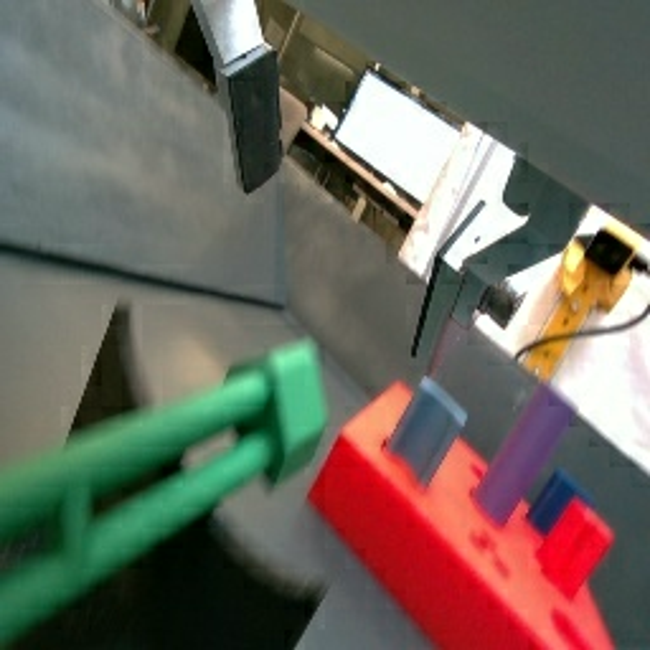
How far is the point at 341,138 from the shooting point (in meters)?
2.154

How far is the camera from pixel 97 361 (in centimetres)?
16.7

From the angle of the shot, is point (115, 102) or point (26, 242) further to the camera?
point (115, 102)

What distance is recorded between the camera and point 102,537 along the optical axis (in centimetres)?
10.9

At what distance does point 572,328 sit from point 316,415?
1.589 feet

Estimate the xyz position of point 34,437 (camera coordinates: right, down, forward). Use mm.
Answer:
(-139, 42, 193)

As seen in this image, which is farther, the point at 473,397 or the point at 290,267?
the point at 290,267

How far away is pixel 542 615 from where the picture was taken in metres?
0.267

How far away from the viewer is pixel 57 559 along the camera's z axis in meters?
0.100

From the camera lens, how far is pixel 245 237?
1.792 feet

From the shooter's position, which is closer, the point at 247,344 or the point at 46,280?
the point at 46,280

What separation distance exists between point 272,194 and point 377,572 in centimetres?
47.1

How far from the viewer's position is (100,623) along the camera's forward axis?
145mm

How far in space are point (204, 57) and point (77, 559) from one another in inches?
154.57

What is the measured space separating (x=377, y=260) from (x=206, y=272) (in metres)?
0.249

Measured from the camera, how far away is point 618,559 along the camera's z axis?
1.412 ft

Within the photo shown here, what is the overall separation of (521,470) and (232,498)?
23.8cm

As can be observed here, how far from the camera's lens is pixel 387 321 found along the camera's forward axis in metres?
0.562

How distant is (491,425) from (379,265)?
8.73 inches

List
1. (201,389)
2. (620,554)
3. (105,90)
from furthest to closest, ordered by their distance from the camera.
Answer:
(620,554), (105,90), (201,389)

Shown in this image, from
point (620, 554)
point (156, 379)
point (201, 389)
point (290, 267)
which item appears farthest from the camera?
point (290, 267)

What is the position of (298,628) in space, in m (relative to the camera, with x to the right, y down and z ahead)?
(-0.006, 0.071, 0.123)

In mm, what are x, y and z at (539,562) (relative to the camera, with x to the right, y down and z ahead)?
(191, 153, 338)
